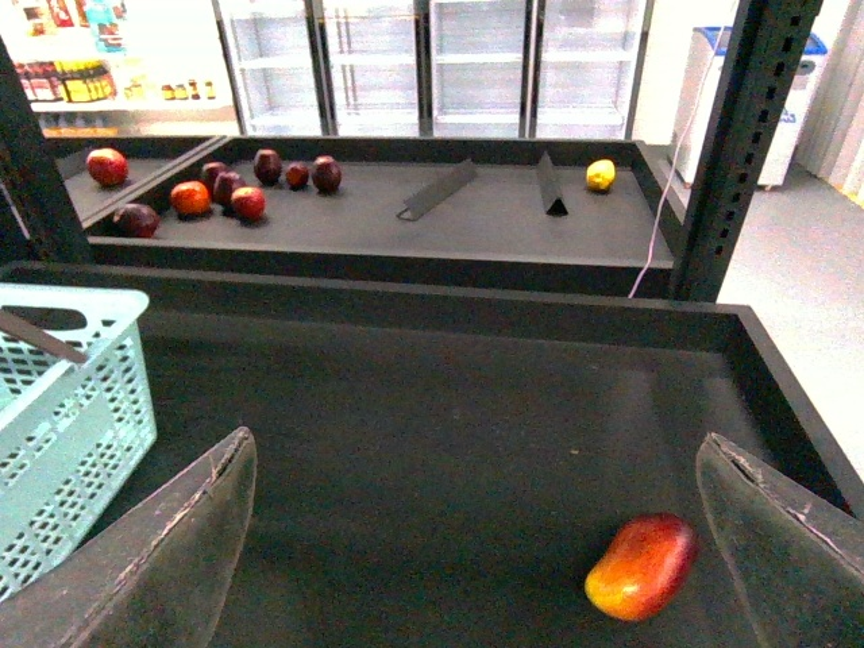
Which way should I jog the tool to line it up with the orange-red fruit, left or right? right
State the up/down offset of the orange-red fruit from the gripper's pointing line in the end effector's frame. Use inches. Leave out the unit. Use signs: + is up. -12.7
From where this photo was taken, how far away is the orange-red fruit in inches? Leave out the unit. 17.6
